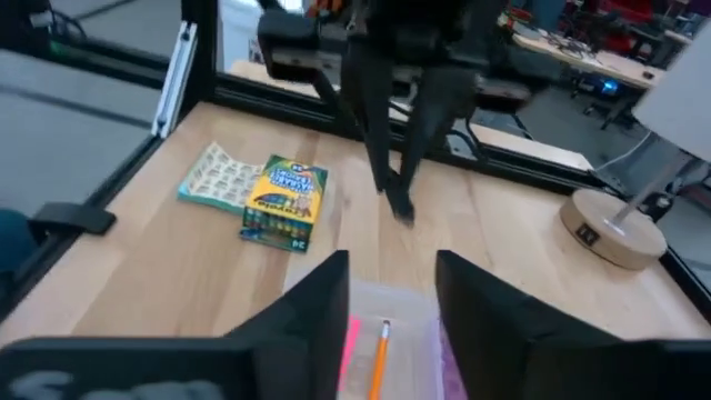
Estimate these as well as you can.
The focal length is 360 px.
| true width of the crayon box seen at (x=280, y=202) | 7.4 cm |
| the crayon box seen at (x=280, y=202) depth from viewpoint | 37.5 cm |
